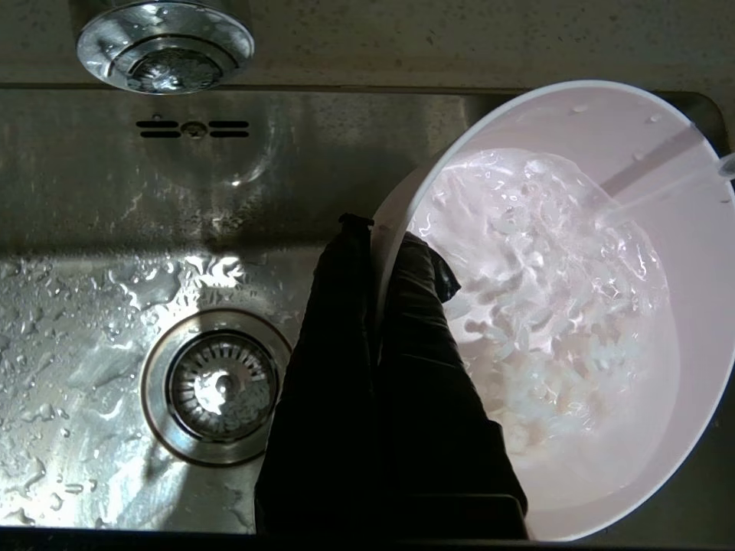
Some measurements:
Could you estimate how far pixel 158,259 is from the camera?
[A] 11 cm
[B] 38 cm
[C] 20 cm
[B] 38 cm
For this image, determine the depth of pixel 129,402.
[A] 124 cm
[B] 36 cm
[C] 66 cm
[B] 36 cm
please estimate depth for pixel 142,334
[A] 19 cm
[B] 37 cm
[B] 37 cm
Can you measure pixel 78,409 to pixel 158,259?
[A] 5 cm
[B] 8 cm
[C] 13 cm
[C] 13 cm
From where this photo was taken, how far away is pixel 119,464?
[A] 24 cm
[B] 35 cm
[B] 35 cm
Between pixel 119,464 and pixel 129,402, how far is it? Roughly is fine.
5 cm.
